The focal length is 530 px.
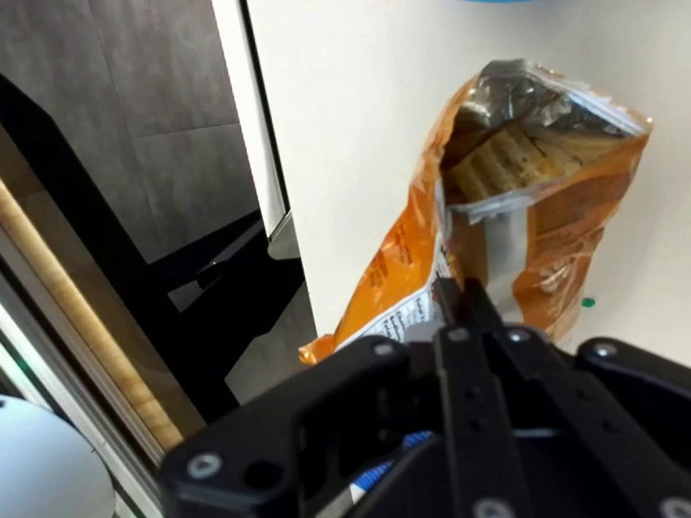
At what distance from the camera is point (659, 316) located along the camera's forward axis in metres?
0.314

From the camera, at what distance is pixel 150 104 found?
1.331 meters

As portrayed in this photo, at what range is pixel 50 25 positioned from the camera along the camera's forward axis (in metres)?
1.318

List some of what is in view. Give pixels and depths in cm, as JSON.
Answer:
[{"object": "packet", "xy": [556, 248], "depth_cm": 17.7}]

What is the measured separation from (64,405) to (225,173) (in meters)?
1.017

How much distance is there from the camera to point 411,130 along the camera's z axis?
0.998 feet

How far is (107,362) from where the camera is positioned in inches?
16.53

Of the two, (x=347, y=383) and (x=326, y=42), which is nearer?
(x=347, y=383)

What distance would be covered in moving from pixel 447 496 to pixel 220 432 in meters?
0.040

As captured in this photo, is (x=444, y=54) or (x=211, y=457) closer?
(x=211, y=457)

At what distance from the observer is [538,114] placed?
180 millimetres

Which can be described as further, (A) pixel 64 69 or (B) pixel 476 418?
(A) pixel 64 69

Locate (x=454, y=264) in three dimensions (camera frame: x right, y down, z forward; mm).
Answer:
(34, 2, 162)

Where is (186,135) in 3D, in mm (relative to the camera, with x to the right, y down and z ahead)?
(-396, -309, 1337)

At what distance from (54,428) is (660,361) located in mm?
404

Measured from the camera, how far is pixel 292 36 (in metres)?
0.299

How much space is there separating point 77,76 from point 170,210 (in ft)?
1.294

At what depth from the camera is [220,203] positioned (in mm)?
1384
